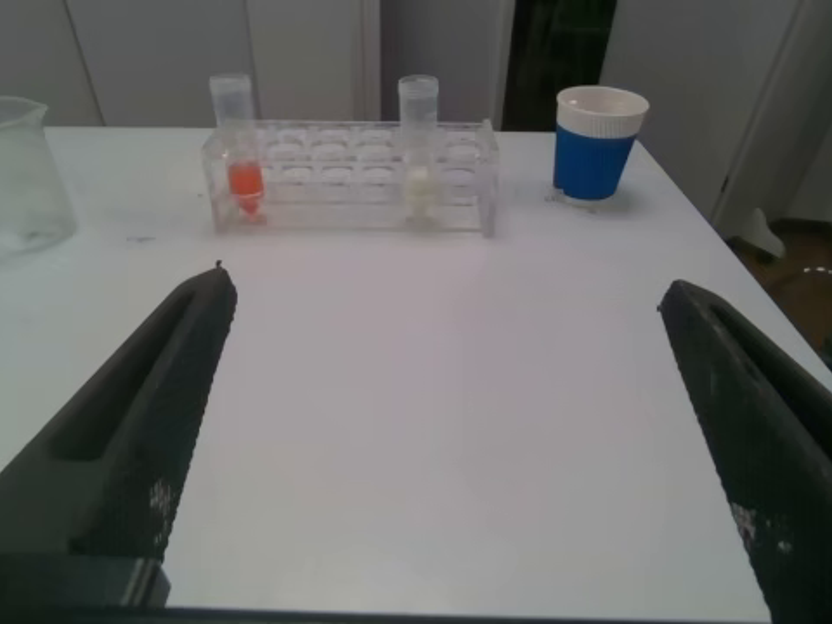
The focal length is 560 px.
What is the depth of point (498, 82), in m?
1.16
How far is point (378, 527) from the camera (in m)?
0.27
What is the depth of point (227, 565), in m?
0.26
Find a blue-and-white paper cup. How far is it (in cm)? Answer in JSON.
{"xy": [600, 111], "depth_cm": 51.3}
